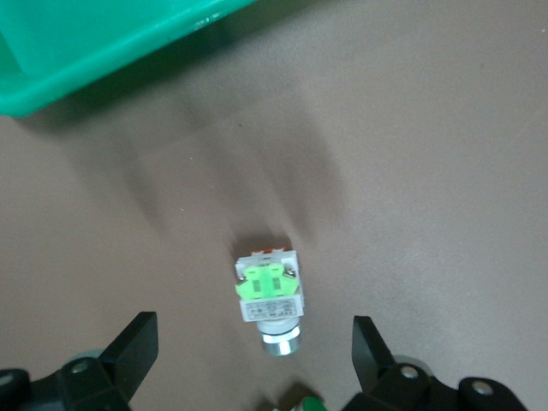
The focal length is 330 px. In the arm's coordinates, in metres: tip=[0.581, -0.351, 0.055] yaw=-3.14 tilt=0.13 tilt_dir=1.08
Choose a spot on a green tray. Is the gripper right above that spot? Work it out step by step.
Green tray: pixel (60, 44)
Spot straight below the gripper: (262, 301)
Offset right in the image ≈ -0.119 m
Offset up in the image ≈ 0.153 m
Image right, in the arm's axes = (cos(yaw), sin(yaw)) = (cos(-3.14), sin(-3.14)) = (-1.000, -0.002)
Image up, in the arm's axes = (-sin(yaw), cos(yaw)) = (0.002, -1.000)
Move = offset right × image right + offset up × image up = -0.119 × (-1.000, -0.002) + 0.153 × (0.002, -1.000) = (0.119, -0.153) m
Goal = tip + move = (0.581, -0.351) + (0.119, -0.153) = (0.700, -0.504) m
Length of the move = √(0.119² + (-0.153)²) = 0.194 m
Lined up (within 0.02 m)? 0.194 ≥ 0.02, so no
